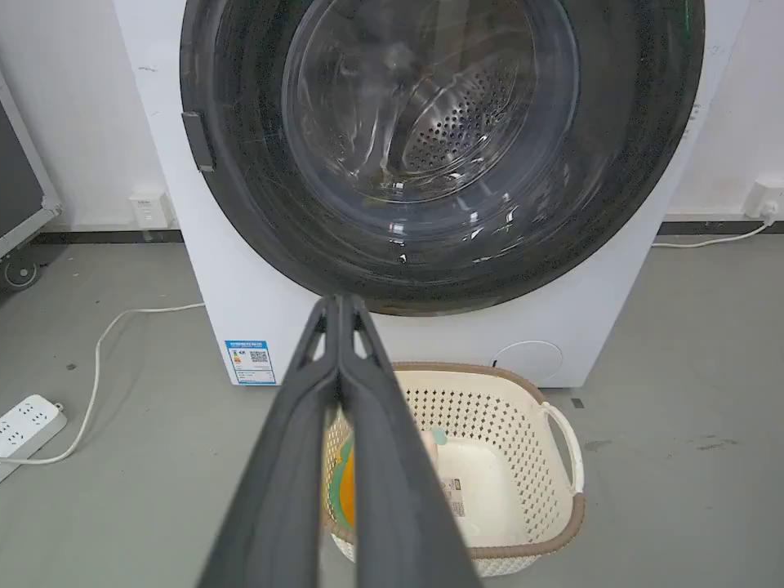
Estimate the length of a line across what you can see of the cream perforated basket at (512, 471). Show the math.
Real span ≈ 23.6 cm
Opposite edges: (468, 365), (546, 553)
Apparent span = sqrt((546 - 468)^2 + (553 - 365)^2) = 204 px
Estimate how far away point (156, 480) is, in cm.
61.5
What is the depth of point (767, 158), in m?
0.940
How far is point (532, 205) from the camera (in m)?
0.446
